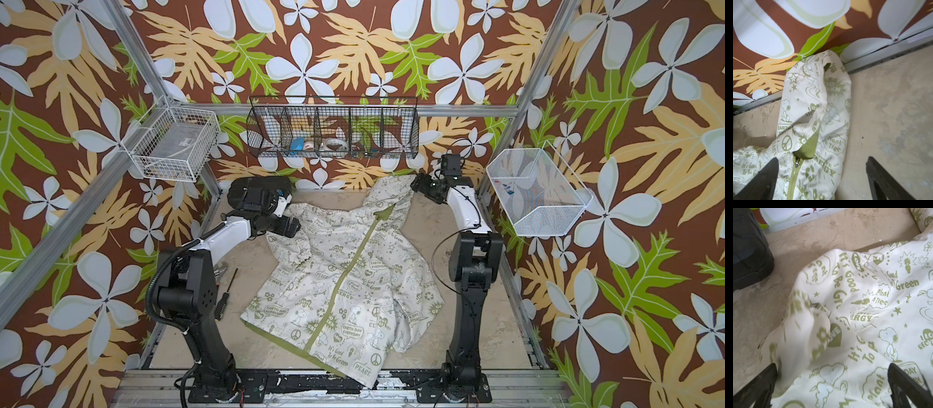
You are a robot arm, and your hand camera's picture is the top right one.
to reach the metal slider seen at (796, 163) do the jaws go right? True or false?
false
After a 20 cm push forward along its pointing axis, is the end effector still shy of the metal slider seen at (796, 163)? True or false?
false
